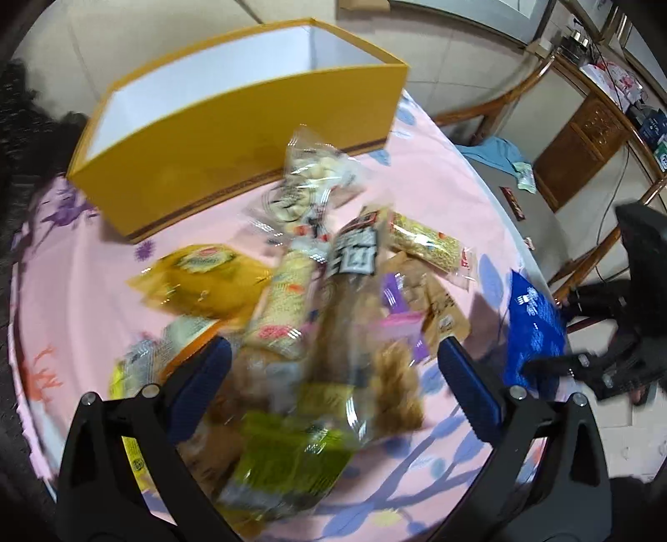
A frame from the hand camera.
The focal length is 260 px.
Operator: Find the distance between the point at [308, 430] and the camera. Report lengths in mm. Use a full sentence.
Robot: From the lens, the point at [308, 430] is about 132 millimeters away.
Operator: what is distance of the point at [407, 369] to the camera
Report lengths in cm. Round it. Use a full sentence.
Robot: The point at [407, 369] has a depth from the camera of 16 centimeters.
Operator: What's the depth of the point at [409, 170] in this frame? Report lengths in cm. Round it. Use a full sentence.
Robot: From the lens, the point at [409, 170] is about 28 centimeters away.
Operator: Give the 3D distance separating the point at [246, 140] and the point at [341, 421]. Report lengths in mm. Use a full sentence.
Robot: Measured in 3D, the distance from the point at [246, 140] to the point at [341, 421] is 220 millimeters.
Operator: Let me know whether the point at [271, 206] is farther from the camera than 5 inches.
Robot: yes
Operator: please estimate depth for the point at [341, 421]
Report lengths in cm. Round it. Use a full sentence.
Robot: The point at [341, 421] appears at a camera distance of 11 centimeters.
